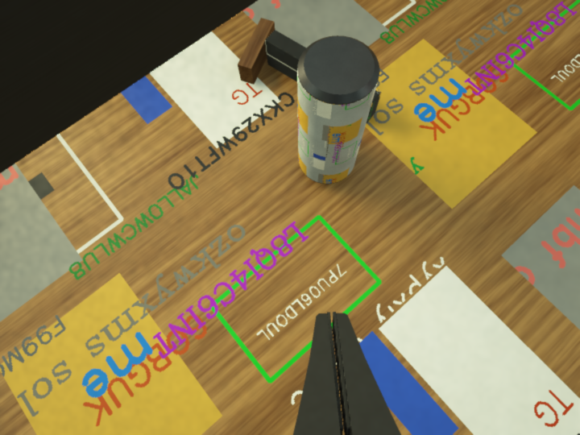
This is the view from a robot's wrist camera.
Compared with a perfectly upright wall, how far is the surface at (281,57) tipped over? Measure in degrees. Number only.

0

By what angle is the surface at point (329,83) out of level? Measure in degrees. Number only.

0

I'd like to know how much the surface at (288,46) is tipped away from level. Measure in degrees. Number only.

0

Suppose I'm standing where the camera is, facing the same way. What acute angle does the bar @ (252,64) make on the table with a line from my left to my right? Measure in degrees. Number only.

69

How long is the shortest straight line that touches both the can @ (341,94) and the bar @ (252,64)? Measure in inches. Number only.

3.3

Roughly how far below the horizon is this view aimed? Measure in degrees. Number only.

71

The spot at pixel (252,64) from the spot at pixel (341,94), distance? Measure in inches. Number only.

6.8

